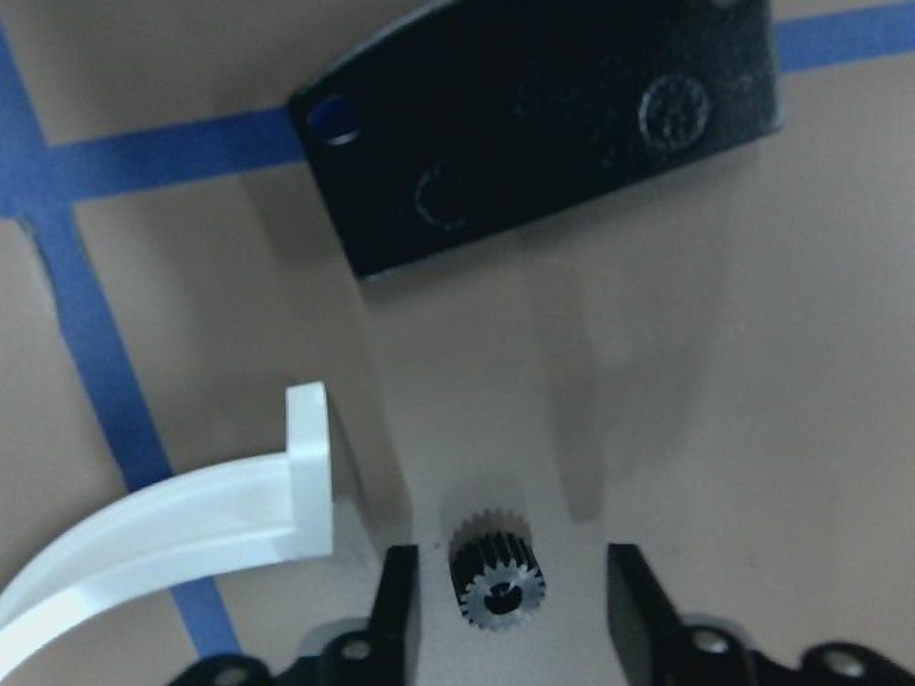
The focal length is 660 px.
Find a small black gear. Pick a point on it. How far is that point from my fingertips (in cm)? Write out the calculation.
Where the fingertips would meet: pixel (512, 582), depth ≈ 16.0 cm
Small black gear: pixel (501, 586), depth ≈ 16.2 cm
Ahead = object depth − fingertip depth = 16.2 − 16.0 = 0.2 cm
Right of the fingertips ≈ -0.3 cm
Down from the fingertips ≈ 0.2 cm
Distance = √(ahead² + right² + down²) = √(0.2² + (-0.3)² + 0.2²) = 0.4 cm
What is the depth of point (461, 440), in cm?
15.3
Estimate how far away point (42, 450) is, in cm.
13.4
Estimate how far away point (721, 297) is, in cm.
15.3
